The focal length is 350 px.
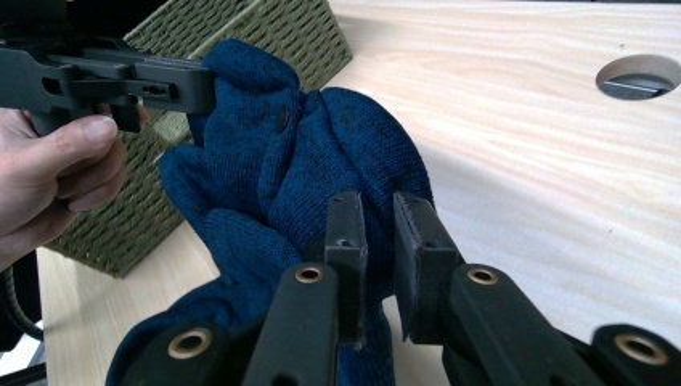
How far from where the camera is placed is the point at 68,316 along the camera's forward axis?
38.8 cm

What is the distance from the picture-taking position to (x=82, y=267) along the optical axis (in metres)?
0.432

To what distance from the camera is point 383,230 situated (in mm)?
106

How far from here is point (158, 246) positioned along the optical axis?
0.390 meters

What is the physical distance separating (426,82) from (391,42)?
0.103 meters

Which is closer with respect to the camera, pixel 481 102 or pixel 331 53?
pixel 481 102

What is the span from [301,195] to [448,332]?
2.49 inches

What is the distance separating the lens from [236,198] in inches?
6.37

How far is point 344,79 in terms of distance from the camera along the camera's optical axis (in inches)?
16.60

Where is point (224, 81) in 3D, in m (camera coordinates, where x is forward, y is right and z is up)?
(0.179, -0.060, 0.057)

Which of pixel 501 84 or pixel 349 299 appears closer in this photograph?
pixel 349 299

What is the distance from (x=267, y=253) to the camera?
12.1cm

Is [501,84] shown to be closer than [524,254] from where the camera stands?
No

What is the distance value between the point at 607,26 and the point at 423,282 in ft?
1.147

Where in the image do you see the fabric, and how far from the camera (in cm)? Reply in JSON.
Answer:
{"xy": [322, 161], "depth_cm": 12.0}

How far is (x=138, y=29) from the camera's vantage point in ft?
1.658

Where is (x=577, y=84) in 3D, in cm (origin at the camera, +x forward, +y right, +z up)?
(27.8, 19.1, 8.7)

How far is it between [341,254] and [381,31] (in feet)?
1.448
